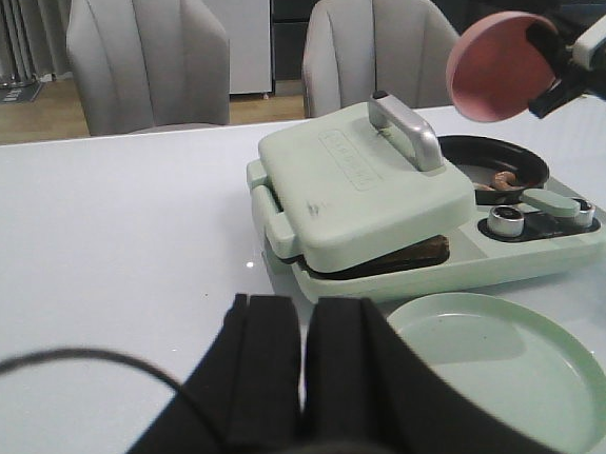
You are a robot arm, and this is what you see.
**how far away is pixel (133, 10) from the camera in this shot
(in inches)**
63.1 in

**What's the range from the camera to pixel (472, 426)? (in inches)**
2.8 in

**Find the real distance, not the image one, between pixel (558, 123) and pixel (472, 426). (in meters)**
1.026 m

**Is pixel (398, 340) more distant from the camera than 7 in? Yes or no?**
no

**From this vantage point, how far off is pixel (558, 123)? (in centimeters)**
96.3 cm

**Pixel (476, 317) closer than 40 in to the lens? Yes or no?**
yes

